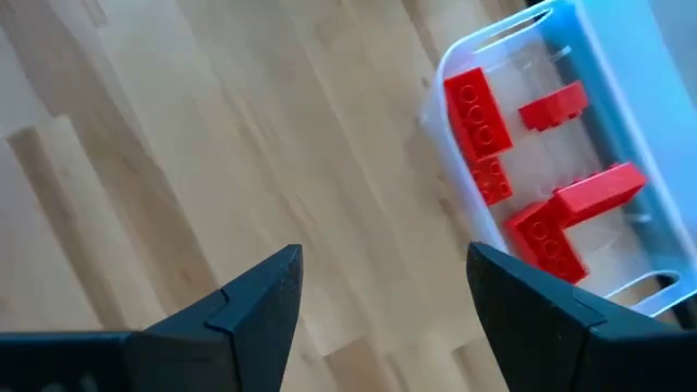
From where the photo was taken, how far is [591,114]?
28.4 centimetres

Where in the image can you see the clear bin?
(566,142)

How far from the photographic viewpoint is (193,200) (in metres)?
0.258

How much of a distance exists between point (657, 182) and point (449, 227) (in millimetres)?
170

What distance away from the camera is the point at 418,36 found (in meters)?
0.276

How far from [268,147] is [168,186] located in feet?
0.255

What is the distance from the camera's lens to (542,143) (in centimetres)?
28.4

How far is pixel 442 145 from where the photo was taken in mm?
278

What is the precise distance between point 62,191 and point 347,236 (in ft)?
0.680

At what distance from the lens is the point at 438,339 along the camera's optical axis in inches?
10.87

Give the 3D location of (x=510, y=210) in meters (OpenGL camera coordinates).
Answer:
(0.124, -0.010, -0.282)

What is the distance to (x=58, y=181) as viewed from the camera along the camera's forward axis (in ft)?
0.817

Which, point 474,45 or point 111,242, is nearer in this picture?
point 111,242

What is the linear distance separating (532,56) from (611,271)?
19.0 centimetres

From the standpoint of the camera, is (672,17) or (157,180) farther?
(672,17)

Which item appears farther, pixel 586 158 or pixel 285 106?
pixel 586 158

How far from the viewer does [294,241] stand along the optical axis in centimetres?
26.5

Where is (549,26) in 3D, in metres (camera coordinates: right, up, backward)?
(0.155, 0.137, -0.280)
